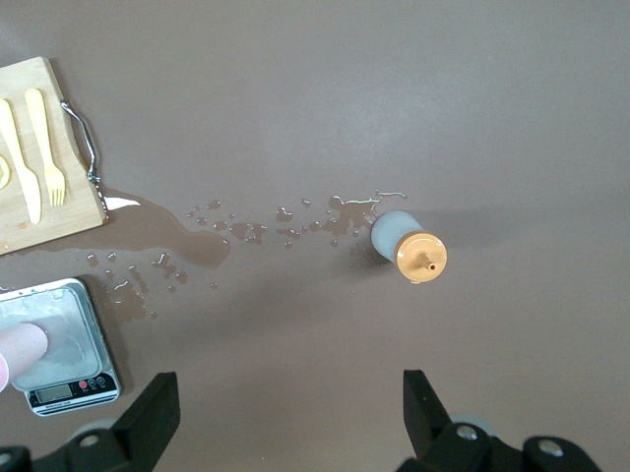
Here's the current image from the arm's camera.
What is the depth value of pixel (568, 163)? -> Around 535 millimeters.
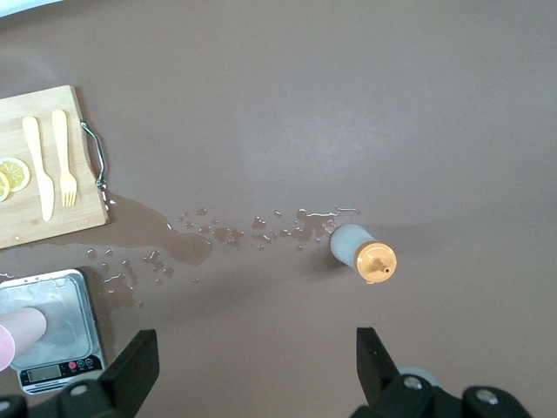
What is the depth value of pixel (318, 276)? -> Around 603 millimeters.
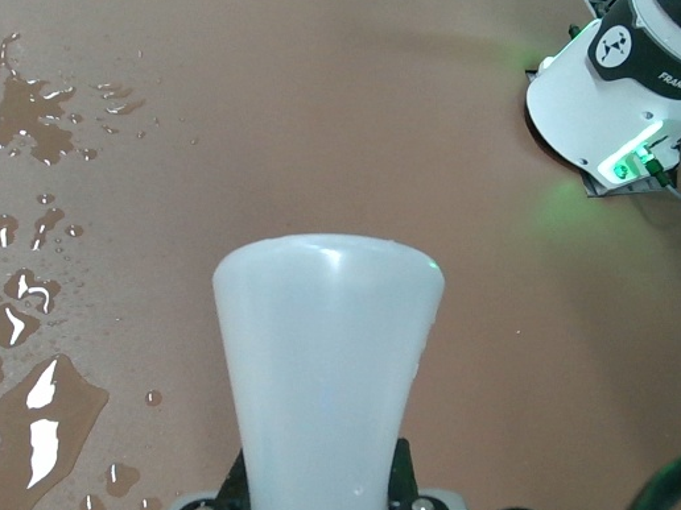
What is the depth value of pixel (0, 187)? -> Around 357 millimeters.
